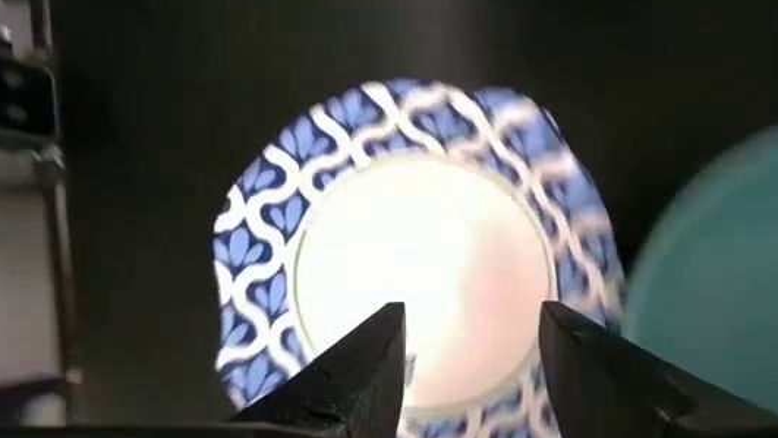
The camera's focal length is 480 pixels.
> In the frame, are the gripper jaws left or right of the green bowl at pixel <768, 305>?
left
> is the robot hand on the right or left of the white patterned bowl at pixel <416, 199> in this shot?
right
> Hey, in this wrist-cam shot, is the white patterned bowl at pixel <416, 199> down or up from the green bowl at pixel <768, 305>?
up
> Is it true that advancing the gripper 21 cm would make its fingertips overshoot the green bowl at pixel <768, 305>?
yep
